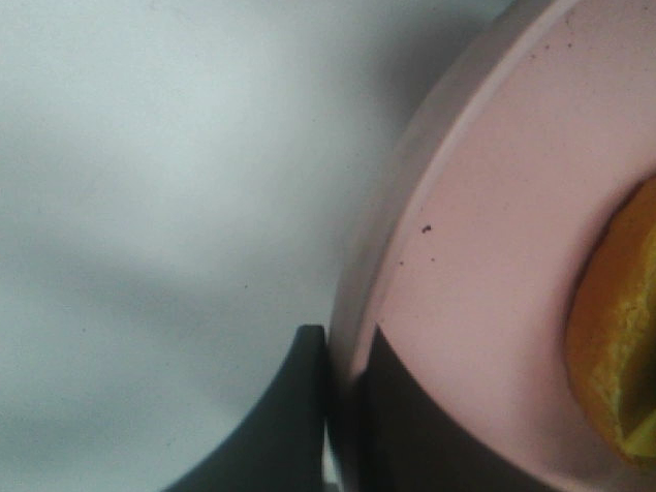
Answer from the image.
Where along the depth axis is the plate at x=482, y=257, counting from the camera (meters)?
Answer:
0.126
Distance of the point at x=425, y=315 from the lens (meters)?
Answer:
0.123
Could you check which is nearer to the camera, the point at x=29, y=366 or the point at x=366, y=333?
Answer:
point at x=366, y=333
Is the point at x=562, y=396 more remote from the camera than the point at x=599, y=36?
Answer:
yes
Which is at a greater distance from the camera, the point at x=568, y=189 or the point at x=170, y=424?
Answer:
point at x=170, y=424
